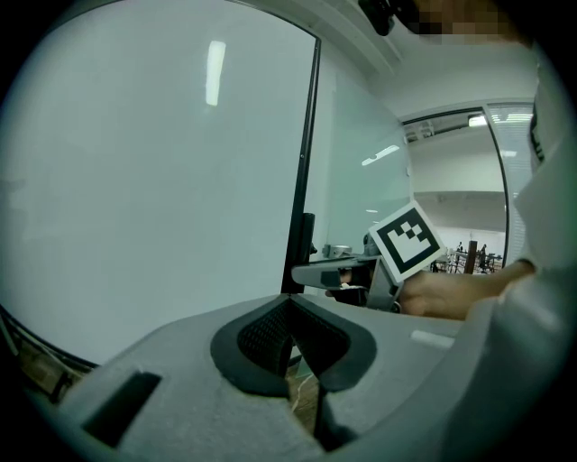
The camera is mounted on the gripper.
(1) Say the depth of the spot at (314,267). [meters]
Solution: Roughly 0.183 m from the viewpoint.
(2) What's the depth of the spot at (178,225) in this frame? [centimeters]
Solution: Its depth is about 13.0 cm.
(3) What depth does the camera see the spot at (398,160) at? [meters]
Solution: Roughly 0.887 m from the viewpoint.
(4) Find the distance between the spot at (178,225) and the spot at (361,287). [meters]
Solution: Around 0.238 m.
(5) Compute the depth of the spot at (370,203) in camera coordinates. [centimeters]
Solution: The depth is 78.2 cm.
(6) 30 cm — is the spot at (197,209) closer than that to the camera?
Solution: Yes
